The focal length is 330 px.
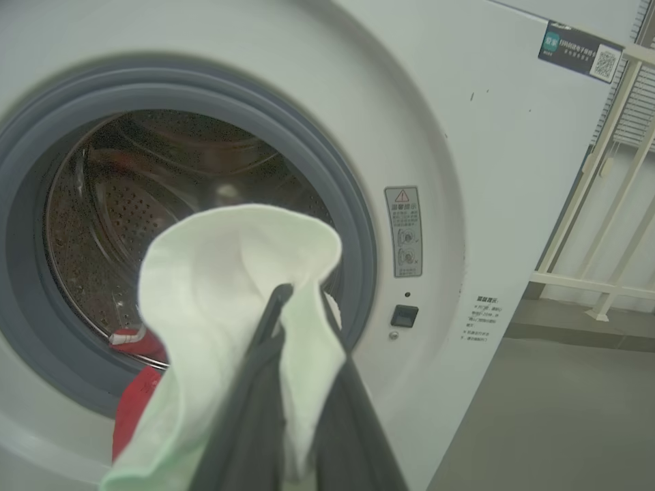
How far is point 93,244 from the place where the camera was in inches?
22.93

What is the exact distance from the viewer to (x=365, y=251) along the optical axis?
29.0 cm

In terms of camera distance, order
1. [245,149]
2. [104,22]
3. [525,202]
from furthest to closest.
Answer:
[245,149], [525,202], [104,22]

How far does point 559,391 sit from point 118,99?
1.371 m

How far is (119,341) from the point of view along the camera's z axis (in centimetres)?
34.3

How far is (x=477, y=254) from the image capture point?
28.9cm

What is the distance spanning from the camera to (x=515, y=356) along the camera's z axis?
4.108 feet

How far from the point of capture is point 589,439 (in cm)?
90.2

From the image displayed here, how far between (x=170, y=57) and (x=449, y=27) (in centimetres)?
18.6

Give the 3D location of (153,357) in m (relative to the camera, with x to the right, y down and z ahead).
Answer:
(-0.208, 0.135, 0.371)

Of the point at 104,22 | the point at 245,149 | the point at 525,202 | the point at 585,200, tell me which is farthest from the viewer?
the point at 585,200

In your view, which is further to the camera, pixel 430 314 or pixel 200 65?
pixel 430 314

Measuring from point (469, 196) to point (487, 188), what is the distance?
15mm

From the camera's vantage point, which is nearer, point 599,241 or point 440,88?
point 440,88

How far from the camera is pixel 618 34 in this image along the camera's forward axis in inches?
9.64

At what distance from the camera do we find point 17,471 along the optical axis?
0.947ft

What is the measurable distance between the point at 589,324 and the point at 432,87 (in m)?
1.642

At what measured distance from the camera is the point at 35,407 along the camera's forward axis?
0.946 ft

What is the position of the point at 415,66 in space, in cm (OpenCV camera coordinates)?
(5.8, -12.0, 23.2)

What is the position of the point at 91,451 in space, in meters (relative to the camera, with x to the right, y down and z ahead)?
(-0.252, 0.222, 0.315)

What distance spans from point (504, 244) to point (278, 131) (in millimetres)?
207

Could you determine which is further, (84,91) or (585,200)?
(585,200)

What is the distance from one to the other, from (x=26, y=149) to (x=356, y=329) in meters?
0.302
